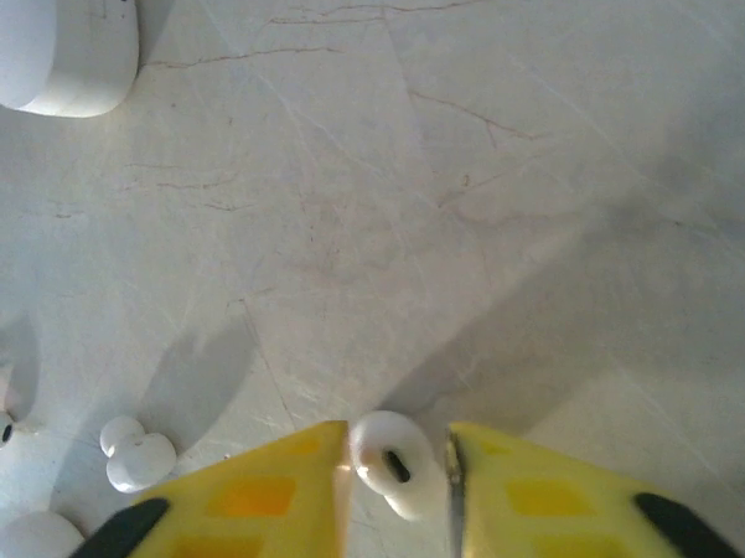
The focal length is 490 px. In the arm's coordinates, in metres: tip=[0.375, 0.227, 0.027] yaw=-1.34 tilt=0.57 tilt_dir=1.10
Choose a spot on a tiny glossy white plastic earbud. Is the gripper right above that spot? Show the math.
Tiny glossy white plastic earbud: at (405, 475)
Going straight down, the gripper lands at: (425, 420)
Error right in the picture ≈ -0.003 m
Error up in the picture ≈ -0.011 m
Picture right, in the arm's axes = (cos(yaw), sin(yaw)) = (cos(-1.34), sin(-1.34)) = (0.229, -0.973)
Picture up, in the arm's axes = (-sin(yaw), cos(yaw)) = (0.973, 0.229)
Move = error right × picture right + error up × picture up = -0.003 × (0.229, -0.973) + (-0.011) × (0.973, 0.229) = (-0.011, 0.000) m
New position = tip + move = (0.375, 0.227) + (-0.011, 0.000) = (0.364, 0.227) m
Length of the move = √((-0.011)² + 0.000²) = 0.011 m
Lined up (within 0.02 m)? 0.011 < 0.02, so yes
